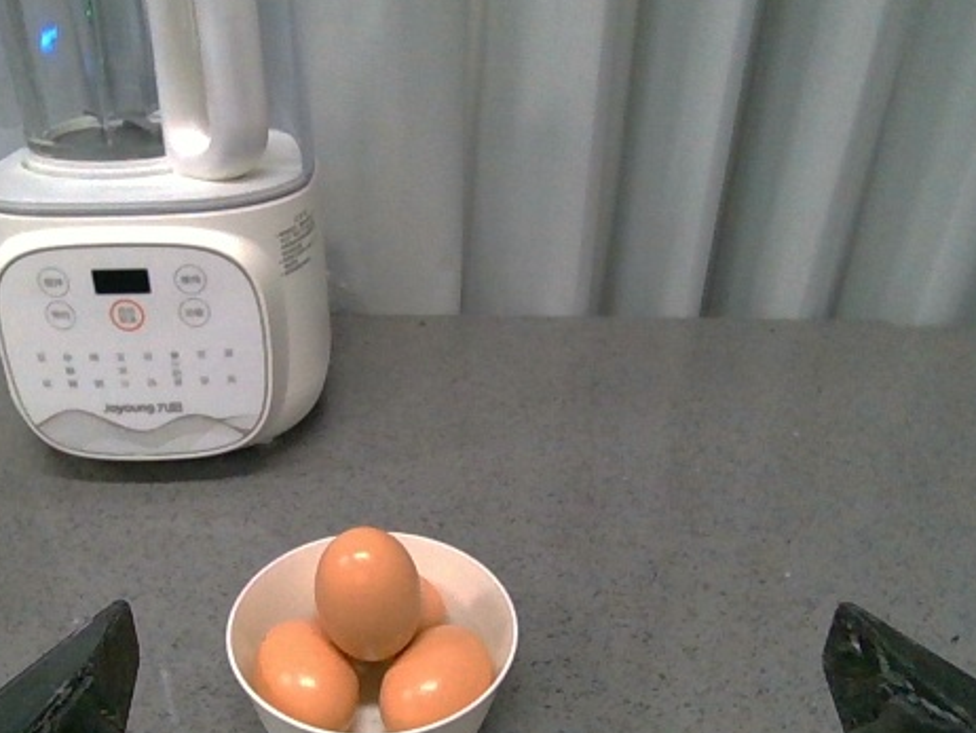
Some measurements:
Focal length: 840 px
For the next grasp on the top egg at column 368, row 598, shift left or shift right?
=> left
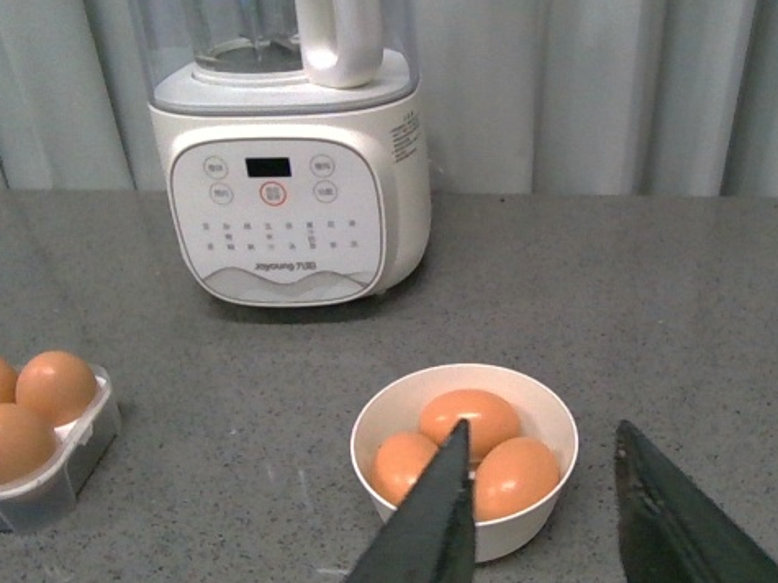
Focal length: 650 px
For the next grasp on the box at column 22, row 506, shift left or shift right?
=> left
